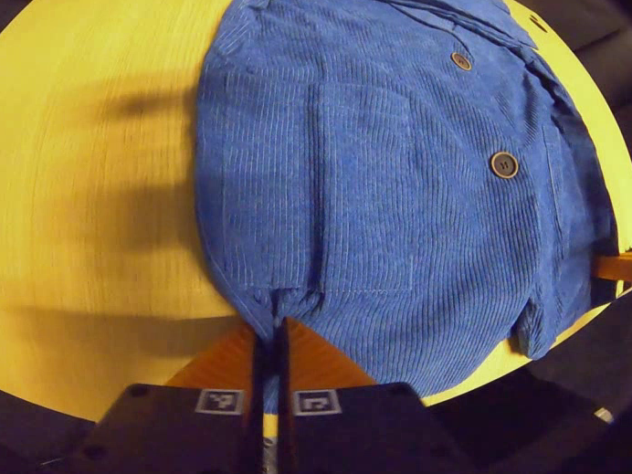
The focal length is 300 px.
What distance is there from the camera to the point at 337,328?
0.500 ft

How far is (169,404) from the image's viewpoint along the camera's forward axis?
63 millimetres

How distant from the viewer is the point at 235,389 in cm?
8.0

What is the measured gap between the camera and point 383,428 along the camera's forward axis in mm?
62

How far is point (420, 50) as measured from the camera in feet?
0.601

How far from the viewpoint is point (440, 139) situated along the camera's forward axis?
0.564 feet

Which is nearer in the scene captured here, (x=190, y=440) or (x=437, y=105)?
(x=190, y=440)

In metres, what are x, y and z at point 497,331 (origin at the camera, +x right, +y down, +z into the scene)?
(0.128, 0.073, 0.164)

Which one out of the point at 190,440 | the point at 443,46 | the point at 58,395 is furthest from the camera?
the point at 443,46

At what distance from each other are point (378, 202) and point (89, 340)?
8.21 inches

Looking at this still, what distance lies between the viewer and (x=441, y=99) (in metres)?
0.178

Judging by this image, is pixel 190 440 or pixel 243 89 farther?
pixel 243 89

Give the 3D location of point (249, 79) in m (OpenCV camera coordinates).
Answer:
(-0.036, -0.108, 0.149)

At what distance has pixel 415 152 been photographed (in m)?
0.168

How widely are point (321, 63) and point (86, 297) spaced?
9.02 inches

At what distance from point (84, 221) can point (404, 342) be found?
0.213m

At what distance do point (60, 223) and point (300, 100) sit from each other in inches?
6.98
